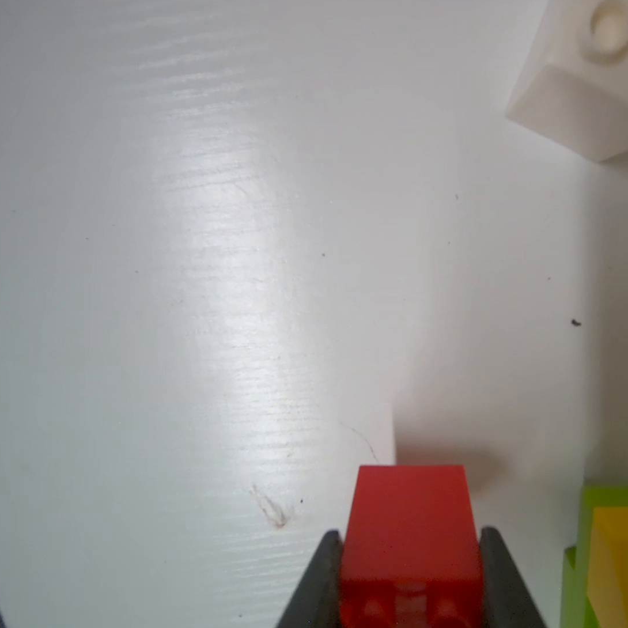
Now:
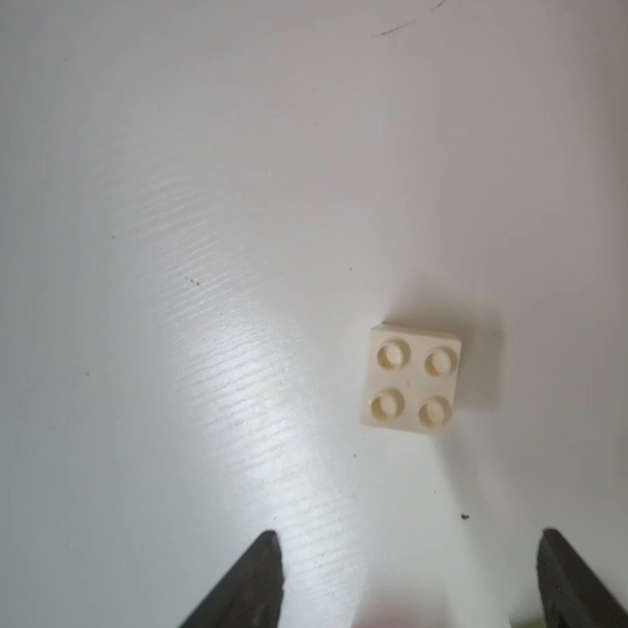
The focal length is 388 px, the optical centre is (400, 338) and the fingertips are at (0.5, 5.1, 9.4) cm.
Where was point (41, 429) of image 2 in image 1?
out of view
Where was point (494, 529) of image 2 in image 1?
[612, 350]
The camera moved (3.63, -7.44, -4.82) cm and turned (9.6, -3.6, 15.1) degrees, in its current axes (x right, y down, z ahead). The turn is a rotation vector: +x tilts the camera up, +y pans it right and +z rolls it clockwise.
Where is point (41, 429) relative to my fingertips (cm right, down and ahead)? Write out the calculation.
In image 1: out of view, so can't triangulate
Depth by eye: about 17.0 cm
Right of the camera: about -15.8 cm
Down from the camera: about 3.7 cm
From the fingertips = (right, down, depth) - fingertips = (-15.8, 3.7, 17.0) - (0.5, 5.1, 9.4) = (-16.3, -1.4, 7.6) cm
Is that point where the fingertips would close? no
